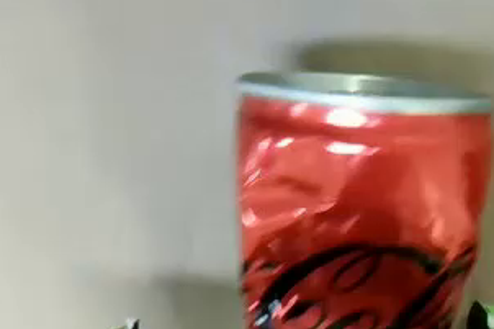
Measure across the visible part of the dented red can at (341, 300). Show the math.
Physical span ≈ 4.2 cm
Edge pixels: (243, 299), (459, 302)
Apparent span = √((459 - 243)² + (302 - 299)²) = 216 px
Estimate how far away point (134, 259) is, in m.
0.17
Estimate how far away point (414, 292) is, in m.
0.11
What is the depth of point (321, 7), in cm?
13.7
